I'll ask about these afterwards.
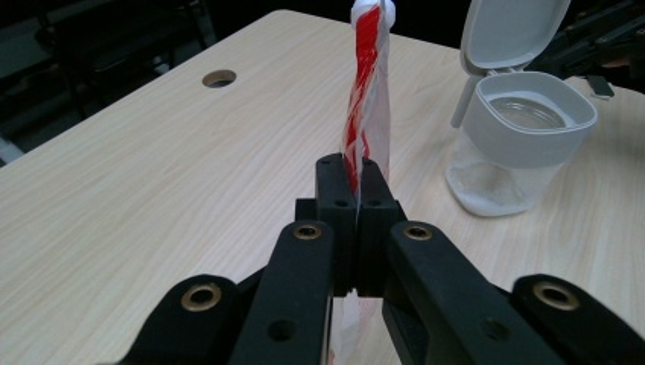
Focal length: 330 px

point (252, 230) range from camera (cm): 30
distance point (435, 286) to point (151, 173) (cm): 36
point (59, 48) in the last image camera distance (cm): 98
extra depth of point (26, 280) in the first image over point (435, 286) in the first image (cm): 21
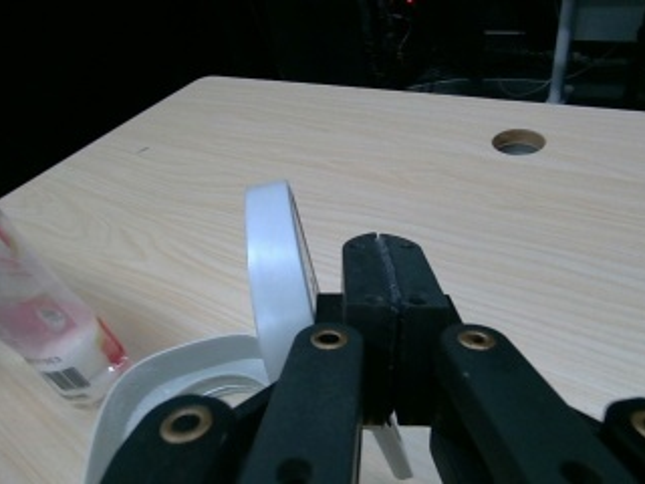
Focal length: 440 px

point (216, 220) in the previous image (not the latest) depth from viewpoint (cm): 31
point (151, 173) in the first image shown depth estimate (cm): 35
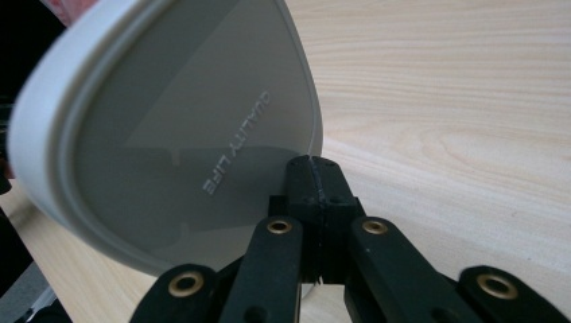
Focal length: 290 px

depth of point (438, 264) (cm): 17
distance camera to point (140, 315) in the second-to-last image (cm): 35
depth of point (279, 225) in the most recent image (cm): 7
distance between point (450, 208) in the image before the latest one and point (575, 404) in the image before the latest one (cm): 18
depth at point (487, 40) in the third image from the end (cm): 26
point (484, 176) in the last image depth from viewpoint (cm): 18
